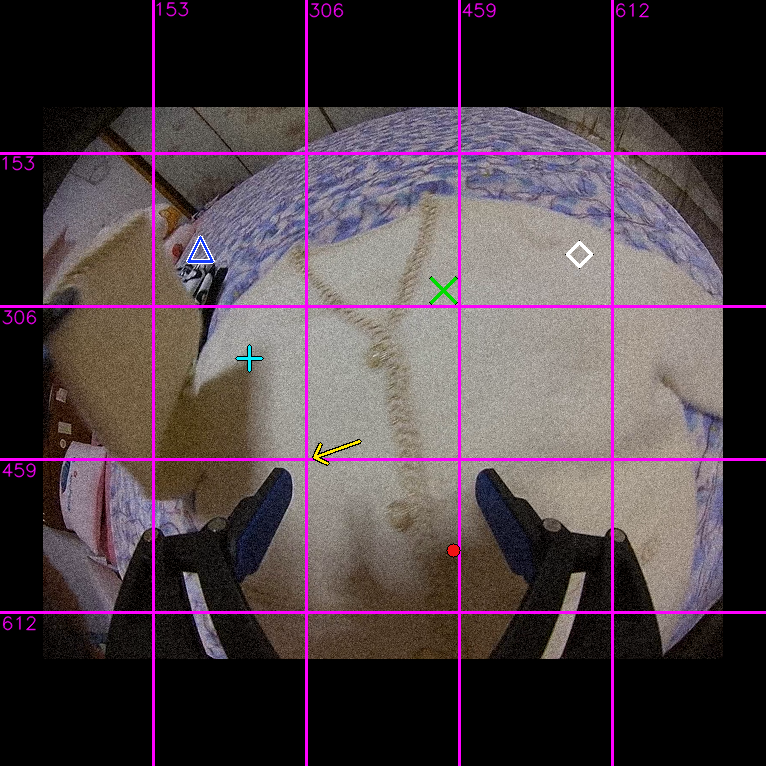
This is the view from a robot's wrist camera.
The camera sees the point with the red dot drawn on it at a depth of 0.161 metres.
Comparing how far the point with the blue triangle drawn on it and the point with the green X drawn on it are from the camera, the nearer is the point with the green X drawn on it.
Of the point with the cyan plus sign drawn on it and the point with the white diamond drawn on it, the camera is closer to the point with the white diamond drawn on it.
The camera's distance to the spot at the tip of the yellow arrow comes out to 0.219 metres.
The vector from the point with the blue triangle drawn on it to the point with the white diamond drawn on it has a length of 1.019 metres.
